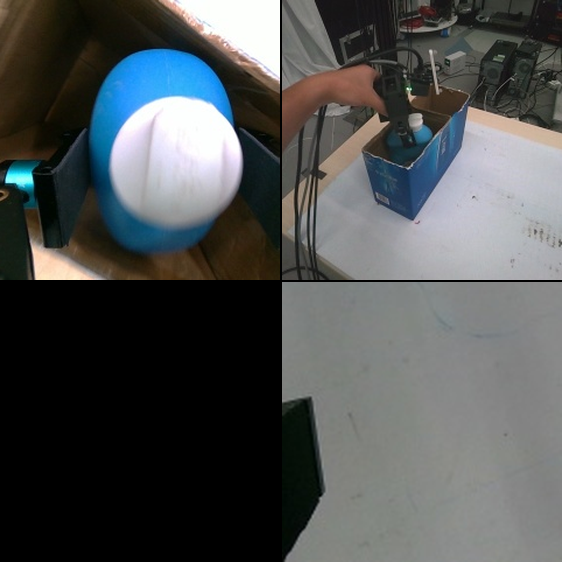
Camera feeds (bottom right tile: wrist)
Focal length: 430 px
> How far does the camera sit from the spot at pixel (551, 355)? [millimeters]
226 millimeters from the camera.
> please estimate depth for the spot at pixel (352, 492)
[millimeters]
It's 248 millimeters away.
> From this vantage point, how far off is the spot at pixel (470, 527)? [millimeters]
243 millimeters from the camera.
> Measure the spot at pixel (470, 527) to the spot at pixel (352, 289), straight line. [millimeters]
About 146 millimeters.
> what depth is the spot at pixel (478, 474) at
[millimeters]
The depth is 239 millimeters.
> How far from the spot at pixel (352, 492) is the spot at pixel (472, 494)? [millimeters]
approx 67 millimeters
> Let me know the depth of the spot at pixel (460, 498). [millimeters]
About 241 millimeters.
